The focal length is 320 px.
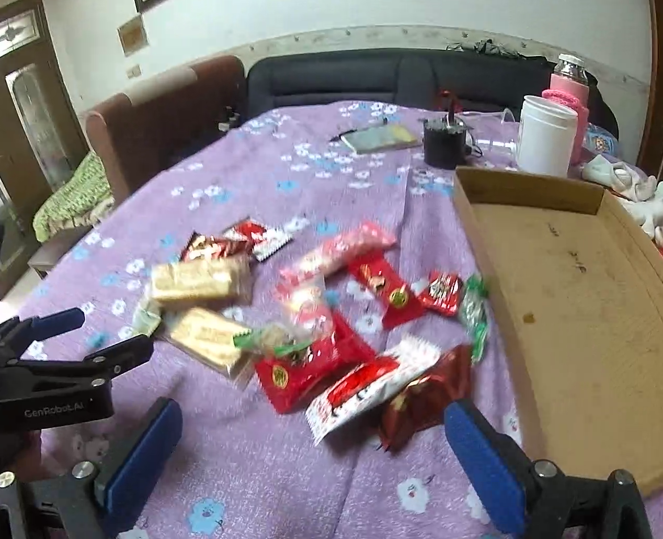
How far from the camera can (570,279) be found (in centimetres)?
22.2

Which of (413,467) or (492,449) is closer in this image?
(492,449)

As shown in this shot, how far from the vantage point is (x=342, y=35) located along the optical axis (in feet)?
4.562

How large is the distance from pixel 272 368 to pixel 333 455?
0.206ft

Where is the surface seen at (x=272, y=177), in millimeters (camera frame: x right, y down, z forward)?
(-77, -125, 416)

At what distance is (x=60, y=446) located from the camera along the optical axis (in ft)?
0.492

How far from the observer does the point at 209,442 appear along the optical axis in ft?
0.534

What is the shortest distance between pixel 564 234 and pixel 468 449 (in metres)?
0.284

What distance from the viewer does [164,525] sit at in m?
0.119

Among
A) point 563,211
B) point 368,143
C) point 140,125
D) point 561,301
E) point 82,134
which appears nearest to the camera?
point 561,301

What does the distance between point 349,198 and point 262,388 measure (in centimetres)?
22.9

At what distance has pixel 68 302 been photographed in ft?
0.899

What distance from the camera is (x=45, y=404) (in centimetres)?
9.0

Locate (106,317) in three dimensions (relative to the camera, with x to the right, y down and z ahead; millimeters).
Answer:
(-218, 41, 254)

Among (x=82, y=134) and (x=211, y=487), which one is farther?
(x=82, y=134)

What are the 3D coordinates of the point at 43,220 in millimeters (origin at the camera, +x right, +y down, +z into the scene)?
(-2064, -442, 1610)

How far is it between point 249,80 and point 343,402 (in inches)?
70.36

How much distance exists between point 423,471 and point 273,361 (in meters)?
0.107

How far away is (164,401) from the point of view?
0.312 feet

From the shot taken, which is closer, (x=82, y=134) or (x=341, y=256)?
(x=341, y=256)

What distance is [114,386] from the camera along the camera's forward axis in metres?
0.195

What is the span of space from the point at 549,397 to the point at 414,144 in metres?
0.408

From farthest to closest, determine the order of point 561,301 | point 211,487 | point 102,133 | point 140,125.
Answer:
point 140,125 → point 102,133 → point 561,301 → point 211,487
